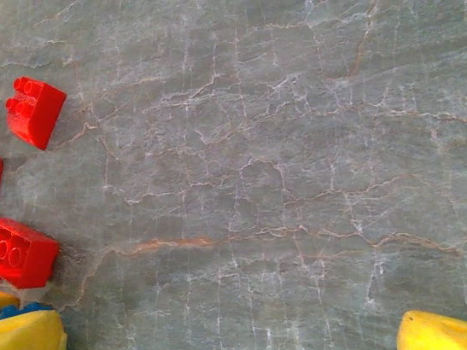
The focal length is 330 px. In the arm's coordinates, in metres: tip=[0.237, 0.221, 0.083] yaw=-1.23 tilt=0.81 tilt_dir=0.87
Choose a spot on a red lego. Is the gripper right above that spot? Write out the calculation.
Red lego: pixel (35, 106)
Where the gripper would land: (300, 307)
Offset right in the picture ≈ -0.182 m
Offset up in the picture ≈ 0.134 m
Picture right, in the arm's axes = (cos(yaw), sin(yaw)) = (cos(-1.23), sin(-1.23)) = (0.334, -0.942)
Picture up, in the arm's axes = (-sin(yaw), cos(yaw)) = (0.942, 0.334)
Move = offset right · picture right + offset up · picture up = -0.182 · (0.334, -0.942) + 0.134 · (0.942, 0.334) = (0.065, 0.216) m
New position = tip + move = (0.237, 0.221) + (0.065, 0.216) = (0.302, 0.437) m
Distance to move = √(0.065² + 0.216²) = 0.226 m
Lined up (within 0.02 m)? 0.226 ≥ 0.02, so no
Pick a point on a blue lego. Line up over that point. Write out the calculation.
Blue lego: pixel (10, 309)
Where the gripper would land: (300, 307)
Offset right in the picture ≈ -0.184 m
Offset up in the picture ≈ -0.007 m
Picture right, in the arm's axes = (cos(yaw), sin(yaw)) = (cos(-1.23), sin(-1.23)) = (0.334, -0.942)
Picture up, in the arm's axes = (-sin(yaw), cos(yaw)) = (0.942, 0.334)
Move = offset right · picture right + offset up · picture up = -0.184 · (0.334, -0.942) + (-0.007) · (0.942, 0.334) = (-0.068, 0.171) m
New position = tip + move = (0.237, 0.221) + (-0.068, 0.171) = (0.169, 0.392) m
Distance to move = √((-0.068)² + 0.171²) = 0.184 m
Lined up before moving (within 0.02 m)? 0.184 ≥ 0.02, so no
